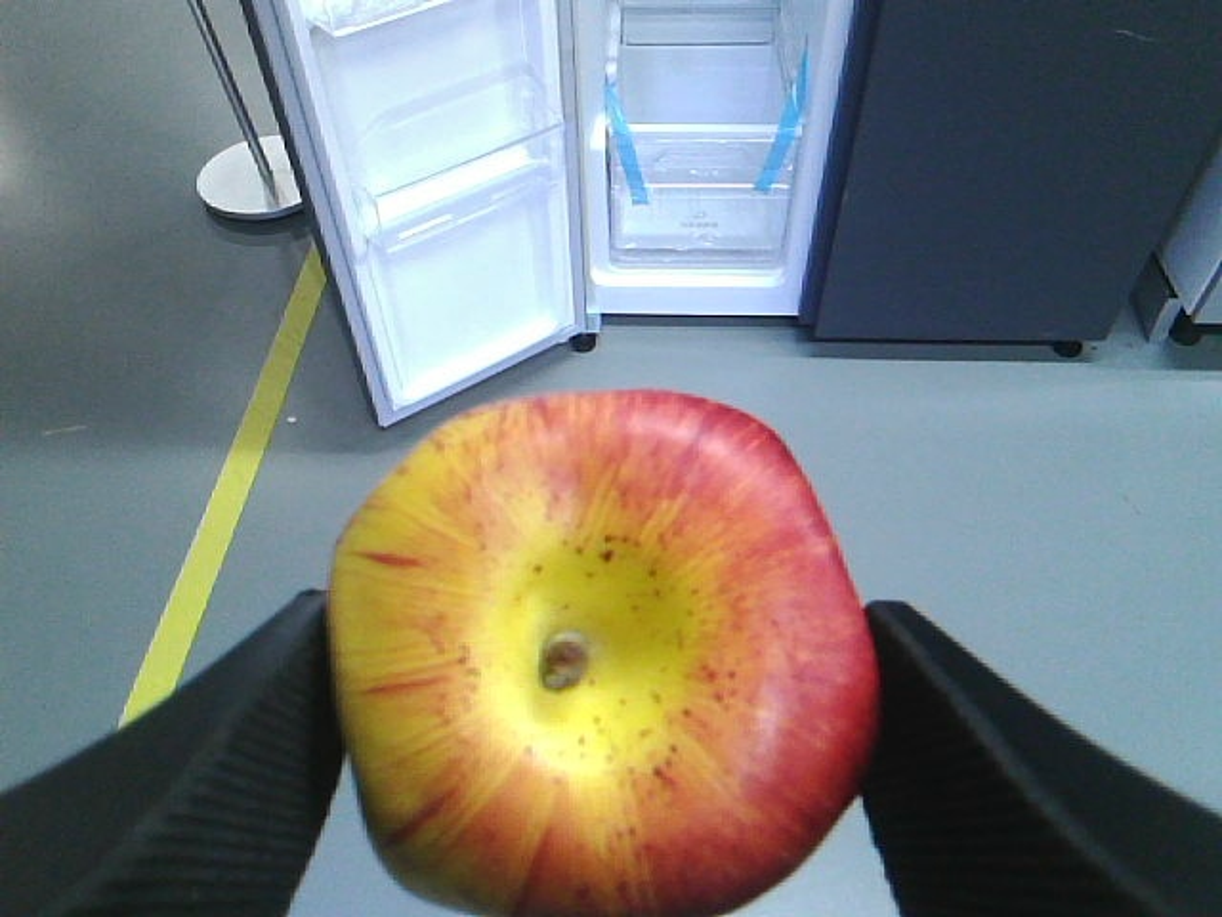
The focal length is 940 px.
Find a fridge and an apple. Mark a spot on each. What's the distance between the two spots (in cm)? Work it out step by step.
Fridge: at (524, 170), depth ≈ 125.7 cm
Apple: at (604, 650), depth ≈ 10.5 cm
Gap across the image ≈ 38.7 cm
Depth gap = 125.7 − 10.5 = 115.2 cm
Straight-line distance = √(gap across the image² + depth gap²) = √(38.7² + 115.2²) = 121.5 cm
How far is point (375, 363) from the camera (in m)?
1.347
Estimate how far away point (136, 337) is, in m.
1.681
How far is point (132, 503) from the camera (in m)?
1.431
